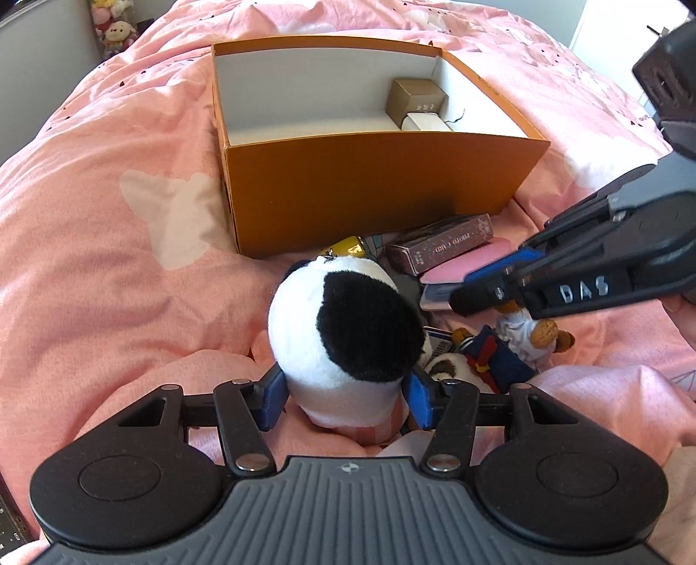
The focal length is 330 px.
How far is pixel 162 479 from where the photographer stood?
0.049 meters

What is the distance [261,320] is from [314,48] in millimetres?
306

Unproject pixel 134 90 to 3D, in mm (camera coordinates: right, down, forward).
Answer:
(-311, -291, 326)

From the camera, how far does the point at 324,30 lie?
529mm

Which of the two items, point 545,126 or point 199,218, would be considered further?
point 545,126

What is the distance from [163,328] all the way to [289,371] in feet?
0.340

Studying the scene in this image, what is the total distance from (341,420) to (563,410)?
0.286ft

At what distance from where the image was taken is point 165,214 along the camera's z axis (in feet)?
0.758

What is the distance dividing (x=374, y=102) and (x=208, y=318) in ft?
1.192

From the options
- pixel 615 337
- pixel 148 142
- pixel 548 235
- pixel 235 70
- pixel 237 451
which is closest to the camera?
pixel 237 451

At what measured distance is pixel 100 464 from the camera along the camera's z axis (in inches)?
1.86

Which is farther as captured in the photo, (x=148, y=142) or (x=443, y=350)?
(x=148, y=142)

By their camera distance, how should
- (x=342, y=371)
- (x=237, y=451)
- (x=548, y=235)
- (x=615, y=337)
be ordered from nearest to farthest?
1. (x=237, y=451)
2. (x=342, y=371)
3. (x=548, y=235)
4. (x=615, y=337)

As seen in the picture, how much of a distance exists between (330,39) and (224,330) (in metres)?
0.331

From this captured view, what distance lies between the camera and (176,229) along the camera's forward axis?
226 mm

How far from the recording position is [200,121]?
31.7 centimetres

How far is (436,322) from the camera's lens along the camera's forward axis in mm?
238

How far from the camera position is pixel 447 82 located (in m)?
0.356

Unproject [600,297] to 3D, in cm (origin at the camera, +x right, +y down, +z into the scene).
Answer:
(7.3, 0.2, 7.3)

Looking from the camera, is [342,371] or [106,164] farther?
[106,164]

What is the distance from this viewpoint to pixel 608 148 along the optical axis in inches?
10.58

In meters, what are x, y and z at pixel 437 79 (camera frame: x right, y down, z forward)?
(0.122, -0.291, 0.368)

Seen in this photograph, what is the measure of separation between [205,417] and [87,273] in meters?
0.132
